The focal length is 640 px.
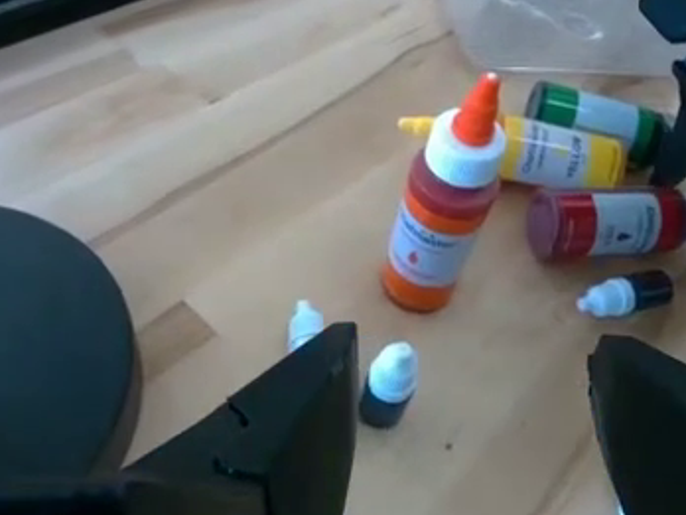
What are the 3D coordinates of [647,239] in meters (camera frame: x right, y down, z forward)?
(0.158, -0.009, 0.314)

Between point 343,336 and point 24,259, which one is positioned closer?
point 343,336

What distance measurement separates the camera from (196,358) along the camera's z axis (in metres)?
0.284

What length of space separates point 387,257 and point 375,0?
248 mm

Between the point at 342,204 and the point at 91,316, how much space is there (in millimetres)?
138

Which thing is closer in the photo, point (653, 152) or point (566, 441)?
point (566, 441)

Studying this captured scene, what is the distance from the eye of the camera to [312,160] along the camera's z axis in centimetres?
36.1

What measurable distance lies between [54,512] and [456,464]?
9.89 inches

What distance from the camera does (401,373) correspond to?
24.4cm

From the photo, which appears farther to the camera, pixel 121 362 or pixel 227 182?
pixel 227 182

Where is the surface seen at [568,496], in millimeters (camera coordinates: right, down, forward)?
(97, 102, 266)

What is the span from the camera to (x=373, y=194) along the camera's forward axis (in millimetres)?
352

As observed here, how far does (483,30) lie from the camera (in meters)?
0.416

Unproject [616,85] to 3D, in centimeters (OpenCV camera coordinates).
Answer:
(20.0, -12.6, 44.5)

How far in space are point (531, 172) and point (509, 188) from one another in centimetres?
2.6

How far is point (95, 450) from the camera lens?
231 mm

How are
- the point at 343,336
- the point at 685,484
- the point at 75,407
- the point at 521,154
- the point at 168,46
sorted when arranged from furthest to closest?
the point at 168,46 → the point at 521,154 → the point at 75,407 → the point at 343,336 → the point at 685,484

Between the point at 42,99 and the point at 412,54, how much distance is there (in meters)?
0.227

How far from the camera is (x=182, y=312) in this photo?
0.296 metres

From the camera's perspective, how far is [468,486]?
0.864 ft

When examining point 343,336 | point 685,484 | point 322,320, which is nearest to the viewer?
point 685,484

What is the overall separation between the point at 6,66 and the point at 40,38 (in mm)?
29

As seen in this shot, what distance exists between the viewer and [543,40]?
416 millimetres
